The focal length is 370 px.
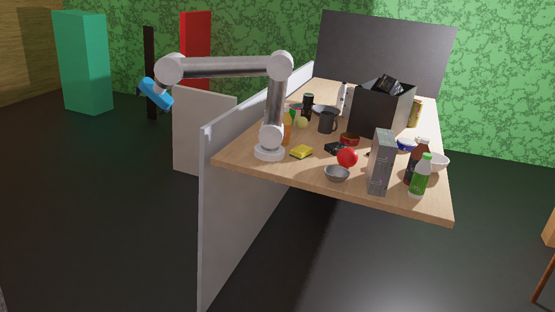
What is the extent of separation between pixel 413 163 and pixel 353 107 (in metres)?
0.489

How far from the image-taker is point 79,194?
2.518m

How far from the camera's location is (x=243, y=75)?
125.4 centimetres

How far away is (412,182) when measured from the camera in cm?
123.8

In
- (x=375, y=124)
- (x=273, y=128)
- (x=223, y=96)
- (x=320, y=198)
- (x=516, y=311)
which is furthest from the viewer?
(x=320, y=198)

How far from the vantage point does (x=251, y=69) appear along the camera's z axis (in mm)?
1237

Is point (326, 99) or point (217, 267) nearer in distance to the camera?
point (217, 267)

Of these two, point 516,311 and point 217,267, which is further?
point 516,311

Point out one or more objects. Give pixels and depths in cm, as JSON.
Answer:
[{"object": "can", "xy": [307, 105], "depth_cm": 178.1}, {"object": "bottle", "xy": [420, 177], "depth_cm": 121.2}, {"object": "sponge", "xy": [301, 151], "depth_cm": 142.7}, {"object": "box", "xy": [334, 147], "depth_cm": 149.8}]

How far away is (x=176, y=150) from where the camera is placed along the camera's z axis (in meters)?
2.867

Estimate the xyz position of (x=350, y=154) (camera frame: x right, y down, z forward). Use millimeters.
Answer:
(270, -6, 1366)

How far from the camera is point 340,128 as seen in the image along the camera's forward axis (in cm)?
178.8

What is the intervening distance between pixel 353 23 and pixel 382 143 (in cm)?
157.1

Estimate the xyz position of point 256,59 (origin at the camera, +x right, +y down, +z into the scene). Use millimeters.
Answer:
(-69, -323, 1238)

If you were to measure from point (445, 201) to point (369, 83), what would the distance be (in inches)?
29.48

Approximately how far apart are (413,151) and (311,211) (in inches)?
55.63

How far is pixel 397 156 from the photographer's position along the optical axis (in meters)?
1.550

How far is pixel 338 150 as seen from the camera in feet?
4.866
